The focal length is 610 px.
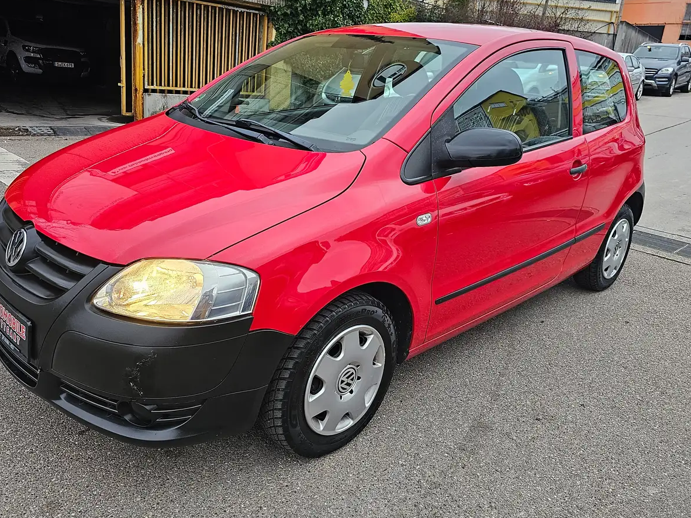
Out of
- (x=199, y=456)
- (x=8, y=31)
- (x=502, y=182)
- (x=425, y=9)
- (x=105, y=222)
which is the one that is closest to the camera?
(x=105, y=222)

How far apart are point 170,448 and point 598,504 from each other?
5.65 ft

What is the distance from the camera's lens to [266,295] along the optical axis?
2058 millimetres

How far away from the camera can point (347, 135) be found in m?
2.66

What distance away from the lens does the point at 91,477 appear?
2.32 meters

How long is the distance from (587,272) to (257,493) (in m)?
3.07

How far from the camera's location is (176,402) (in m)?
2.03

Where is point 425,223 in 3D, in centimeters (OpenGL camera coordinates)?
(34, 15, -259)

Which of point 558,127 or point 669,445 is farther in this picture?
point 558,127

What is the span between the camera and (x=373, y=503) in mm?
2355

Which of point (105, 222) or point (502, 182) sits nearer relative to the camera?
point (105, 222)

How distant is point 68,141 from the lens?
8486 mm

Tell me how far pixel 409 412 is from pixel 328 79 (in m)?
1.71

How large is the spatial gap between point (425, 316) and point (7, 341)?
5.65 feet

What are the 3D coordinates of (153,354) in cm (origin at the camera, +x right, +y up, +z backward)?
(-61, -30, -194)

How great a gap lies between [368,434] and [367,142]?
129cm

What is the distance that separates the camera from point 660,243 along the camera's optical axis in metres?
6.04

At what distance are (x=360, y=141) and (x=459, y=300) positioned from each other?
933 millimetres

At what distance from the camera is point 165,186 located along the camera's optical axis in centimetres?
230

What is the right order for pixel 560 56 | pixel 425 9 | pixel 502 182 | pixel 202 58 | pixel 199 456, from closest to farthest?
pixel 199 456
pixel 502 182
pixel 560 56
pixel 202 58
pixel 425 9

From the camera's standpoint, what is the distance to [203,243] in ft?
6.65

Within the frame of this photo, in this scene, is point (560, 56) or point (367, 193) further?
point (560, 56)

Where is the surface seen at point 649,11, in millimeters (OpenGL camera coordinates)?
(25418, 20749, -51667)
